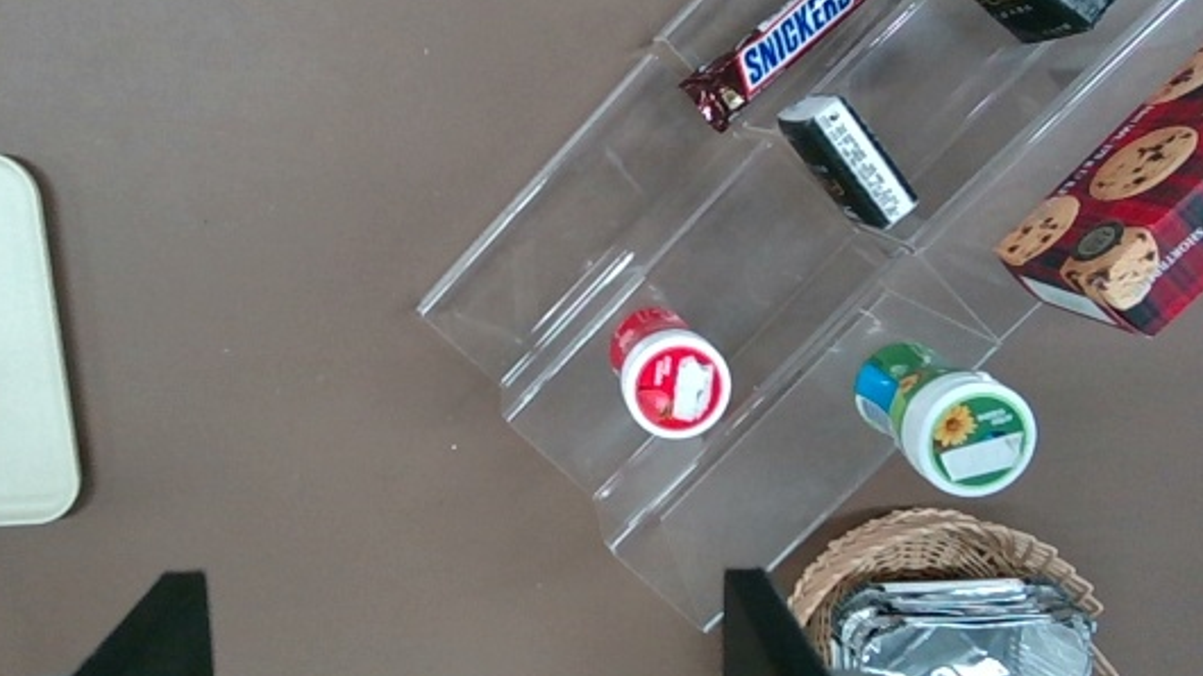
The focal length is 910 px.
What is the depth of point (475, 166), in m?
0.60
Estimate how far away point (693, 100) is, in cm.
51.9
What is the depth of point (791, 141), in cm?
48.9
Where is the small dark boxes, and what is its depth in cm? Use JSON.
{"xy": [847, 164], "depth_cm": 44.1}
